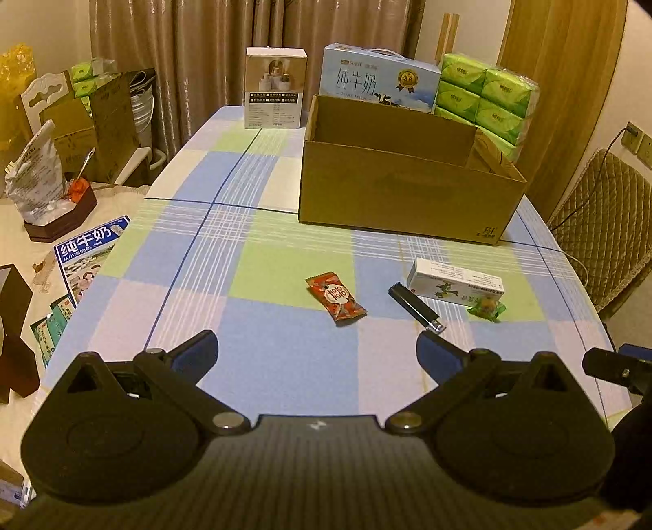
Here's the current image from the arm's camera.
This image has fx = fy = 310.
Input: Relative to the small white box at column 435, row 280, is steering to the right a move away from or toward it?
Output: Toward.
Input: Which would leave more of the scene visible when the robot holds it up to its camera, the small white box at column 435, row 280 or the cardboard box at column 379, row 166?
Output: The small white box.
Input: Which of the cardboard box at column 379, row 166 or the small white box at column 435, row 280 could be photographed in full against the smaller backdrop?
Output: The small white box.
